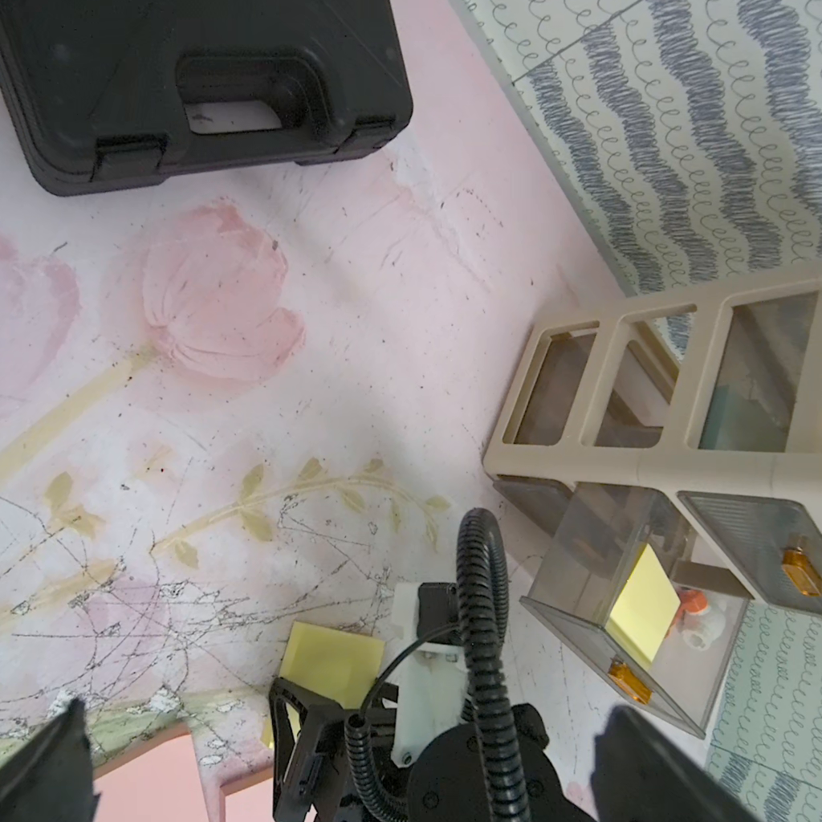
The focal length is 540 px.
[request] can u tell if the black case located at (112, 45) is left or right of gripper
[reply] left
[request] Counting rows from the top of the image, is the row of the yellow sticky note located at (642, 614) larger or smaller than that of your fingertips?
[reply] smaller
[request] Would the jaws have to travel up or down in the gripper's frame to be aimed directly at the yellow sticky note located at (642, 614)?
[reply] down
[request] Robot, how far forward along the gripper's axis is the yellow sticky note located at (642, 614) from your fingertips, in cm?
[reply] 25.6
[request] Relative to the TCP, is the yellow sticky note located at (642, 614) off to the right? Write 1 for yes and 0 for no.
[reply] 1
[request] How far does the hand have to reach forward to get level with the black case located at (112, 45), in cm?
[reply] 23.6
